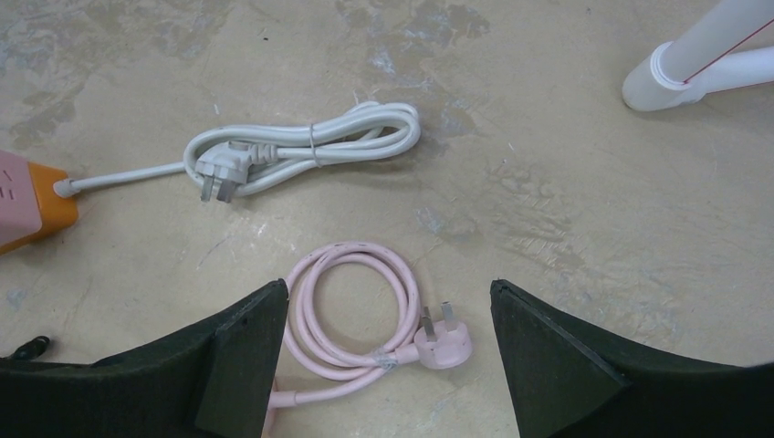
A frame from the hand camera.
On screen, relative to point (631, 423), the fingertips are higher.
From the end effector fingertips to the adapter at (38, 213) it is 11 inches.
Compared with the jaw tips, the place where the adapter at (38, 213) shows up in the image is higher.
